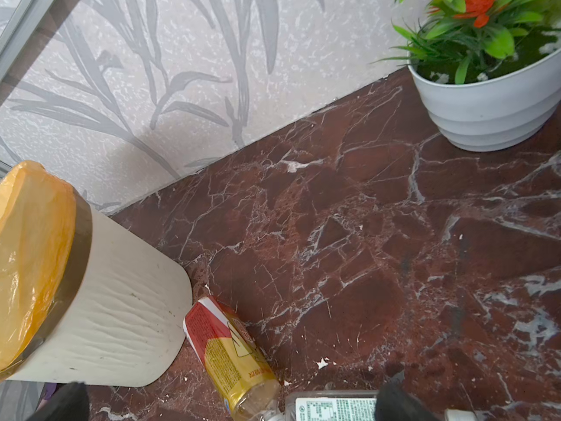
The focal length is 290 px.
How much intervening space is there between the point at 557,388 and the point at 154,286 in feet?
1.404

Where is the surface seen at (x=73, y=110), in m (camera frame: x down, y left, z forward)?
(-0.201, 0.443, 0.566)

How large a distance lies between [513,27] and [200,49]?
1.312 feet

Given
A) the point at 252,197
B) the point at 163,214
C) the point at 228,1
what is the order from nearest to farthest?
1. the point at 228,1
2. the point at 252,197
3. the point at 163,214

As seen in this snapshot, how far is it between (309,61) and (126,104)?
362 mm

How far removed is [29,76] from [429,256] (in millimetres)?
721

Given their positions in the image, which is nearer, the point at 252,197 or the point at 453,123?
the point at 453,123

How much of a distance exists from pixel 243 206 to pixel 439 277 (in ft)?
1.026

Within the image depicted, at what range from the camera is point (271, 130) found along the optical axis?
61.4cm

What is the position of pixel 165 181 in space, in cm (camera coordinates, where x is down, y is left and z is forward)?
(-6.9, 30.3, 72.4)

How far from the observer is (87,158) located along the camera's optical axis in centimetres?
67.2

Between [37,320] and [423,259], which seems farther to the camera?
[423,259]

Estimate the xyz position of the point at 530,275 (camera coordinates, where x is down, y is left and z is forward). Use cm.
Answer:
(5.6, -21.7, 30.5)

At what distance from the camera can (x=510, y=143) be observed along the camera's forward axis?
0.359 m

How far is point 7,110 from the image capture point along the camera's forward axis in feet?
1.819

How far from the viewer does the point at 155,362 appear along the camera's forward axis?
0.412m

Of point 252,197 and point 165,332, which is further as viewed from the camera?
point 252,197

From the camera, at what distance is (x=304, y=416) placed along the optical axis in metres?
0.285

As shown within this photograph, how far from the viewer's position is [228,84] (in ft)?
1.773

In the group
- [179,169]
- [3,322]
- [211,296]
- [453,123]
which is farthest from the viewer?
[179,169]

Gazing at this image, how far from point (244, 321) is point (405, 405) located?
14.17 inches

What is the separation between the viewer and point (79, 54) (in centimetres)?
47.9

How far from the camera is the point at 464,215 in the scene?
0.355 meters
